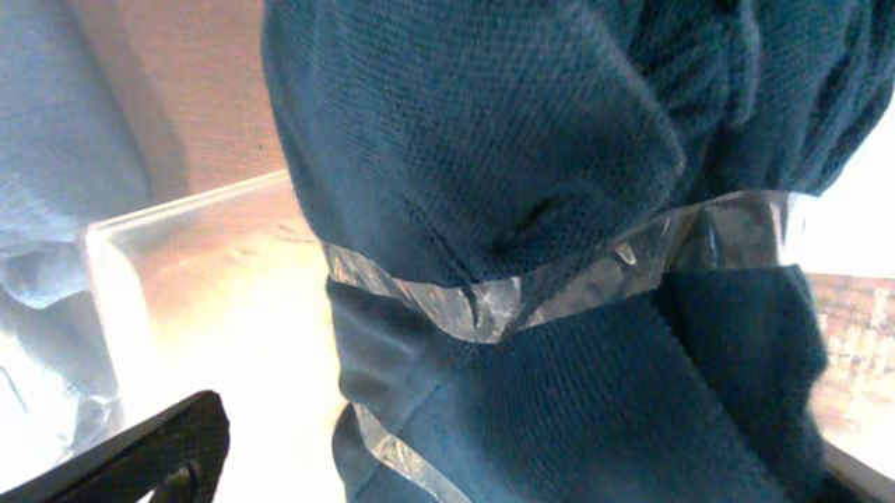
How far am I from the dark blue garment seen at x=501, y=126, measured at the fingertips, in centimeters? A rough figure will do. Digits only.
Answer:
6
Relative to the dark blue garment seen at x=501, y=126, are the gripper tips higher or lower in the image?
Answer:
lower
